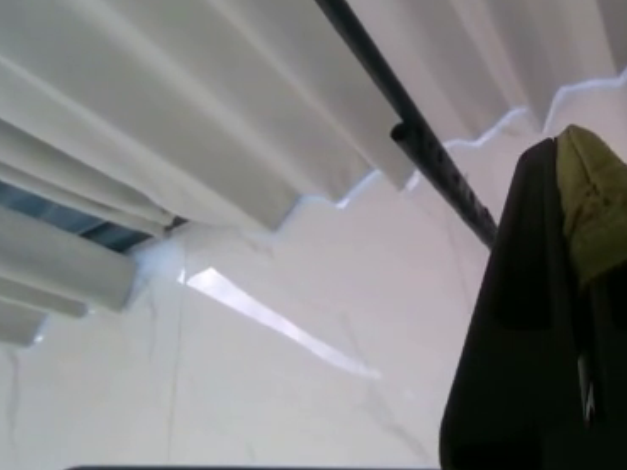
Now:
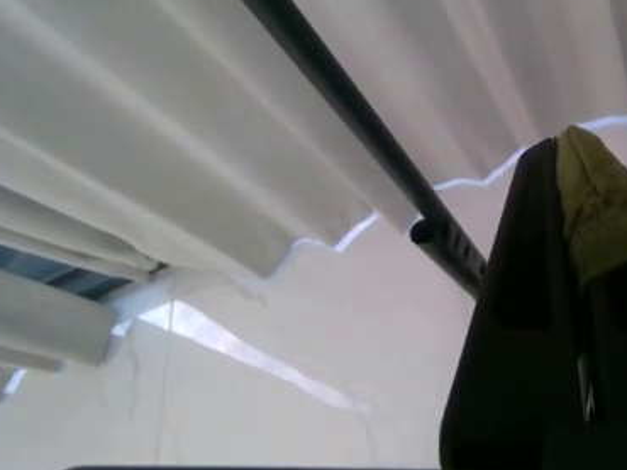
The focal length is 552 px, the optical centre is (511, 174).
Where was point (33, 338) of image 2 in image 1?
[62, 283]
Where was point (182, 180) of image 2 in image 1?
[196, 134]
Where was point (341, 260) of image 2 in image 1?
[344, 216]
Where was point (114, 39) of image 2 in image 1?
out of view
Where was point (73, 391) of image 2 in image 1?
[98, 335]
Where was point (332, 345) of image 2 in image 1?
[335, 290]
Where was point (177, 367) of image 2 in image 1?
[192, 313]
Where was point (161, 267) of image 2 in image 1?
[177, 222]
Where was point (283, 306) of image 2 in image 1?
[290, 256]
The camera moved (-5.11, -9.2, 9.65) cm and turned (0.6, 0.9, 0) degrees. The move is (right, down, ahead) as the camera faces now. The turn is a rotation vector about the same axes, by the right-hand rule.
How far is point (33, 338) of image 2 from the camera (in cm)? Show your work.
Match in image 1: (62, 283)
Lens distortion: too large to triangulate
Depth by eye ≈ 129.7 cm
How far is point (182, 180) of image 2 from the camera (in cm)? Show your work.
Match in image 1: (196, 134)
Lens distortion: small
Without the rotation = (196, 134) rotated by (-0.6, -0.9, 0) degrees = (185, 139)
Disparity in y = 139 − 180 = -41 px
Pixels from centre = 139 − 174 = -35 px
Depth = (focal length × move down − pixels from centre × move ahead) / disparity = (552 × (-9.2) − (-35) × 9.65) / (-41) = (-5078.4 − (-337.75)) / (-41) = -4740.65 / (-41) = 115.6 cm
